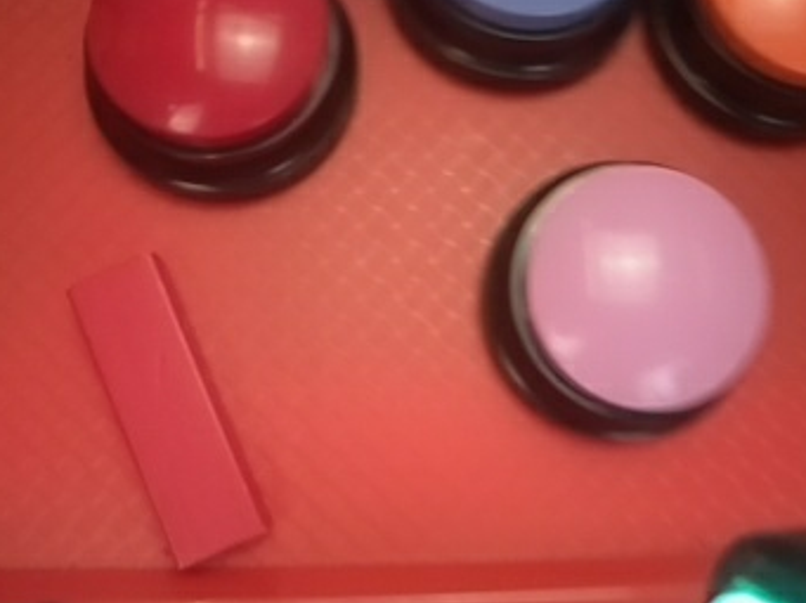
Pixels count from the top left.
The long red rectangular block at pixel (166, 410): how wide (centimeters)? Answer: 3.1
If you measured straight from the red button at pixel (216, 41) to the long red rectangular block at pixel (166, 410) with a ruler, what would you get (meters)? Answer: 0.112
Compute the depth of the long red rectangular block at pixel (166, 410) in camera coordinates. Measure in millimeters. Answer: 242
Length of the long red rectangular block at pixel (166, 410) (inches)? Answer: 3.8
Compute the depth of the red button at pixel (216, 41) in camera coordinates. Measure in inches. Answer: 9.0
